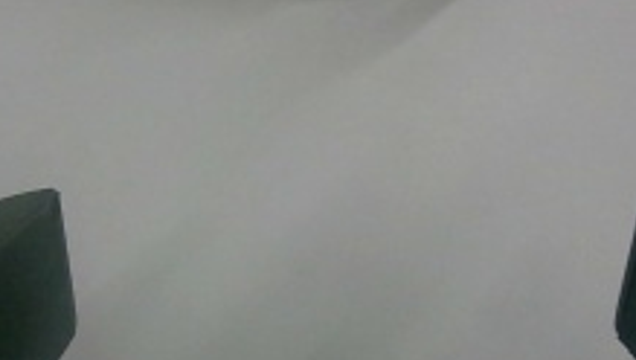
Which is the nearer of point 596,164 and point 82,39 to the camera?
point 596,164

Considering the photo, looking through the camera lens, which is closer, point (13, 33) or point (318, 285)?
point (318, 285)

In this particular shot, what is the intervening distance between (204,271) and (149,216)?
0.91 inches

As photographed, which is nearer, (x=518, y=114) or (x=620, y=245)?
(x=620, y=245)

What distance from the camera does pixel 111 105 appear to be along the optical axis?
18.5 cm

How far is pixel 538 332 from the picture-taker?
0.133 metres

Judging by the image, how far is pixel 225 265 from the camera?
0.481 feet

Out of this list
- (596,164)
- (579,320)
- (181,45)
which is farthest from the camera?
(181,45)

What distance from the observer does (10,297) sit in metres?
0.078

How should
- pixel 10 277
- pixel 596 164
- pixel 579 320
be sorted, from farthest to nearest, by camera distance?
pixel 596 164
pixel 579 320
pixel 10 277

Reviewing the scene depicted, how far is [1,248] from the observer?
0.253 feet

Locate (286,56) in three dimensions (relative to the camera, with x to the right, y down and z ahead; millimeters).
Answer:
(-10, -37, 196)

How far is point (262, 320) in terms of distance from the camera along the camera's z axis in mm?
137

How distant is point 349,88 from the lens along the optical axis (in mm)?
185

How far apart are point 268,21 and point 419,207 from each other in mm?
88

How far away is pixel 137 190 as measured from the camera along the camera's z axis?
16.3 cm

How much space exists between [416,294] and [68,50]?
0.137m

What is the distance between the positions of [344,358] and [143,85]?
106 millimetres

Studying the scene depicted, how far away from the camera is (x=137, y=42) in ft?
0.668

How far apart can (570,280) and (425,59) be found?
0.082 metres

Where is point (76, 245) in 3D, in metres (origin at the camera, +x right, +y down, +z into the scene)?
(-0.059, 0.016, 0.152)

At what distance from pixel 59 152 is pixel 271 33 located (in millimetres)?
75

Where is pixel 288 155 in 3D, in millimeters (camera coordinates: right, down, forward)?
(-8, -6, 169)
